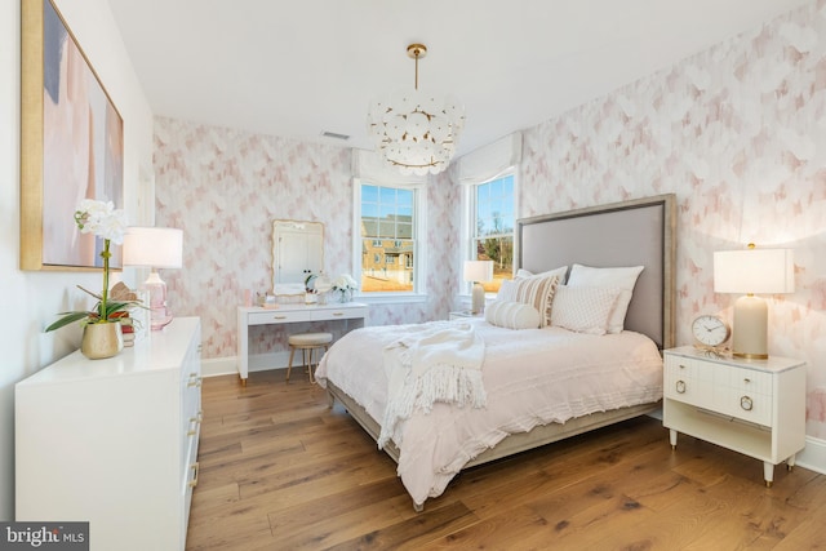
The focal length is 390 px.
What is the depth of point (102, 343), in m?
1.430
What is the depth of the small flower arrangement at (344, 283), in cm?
455.5
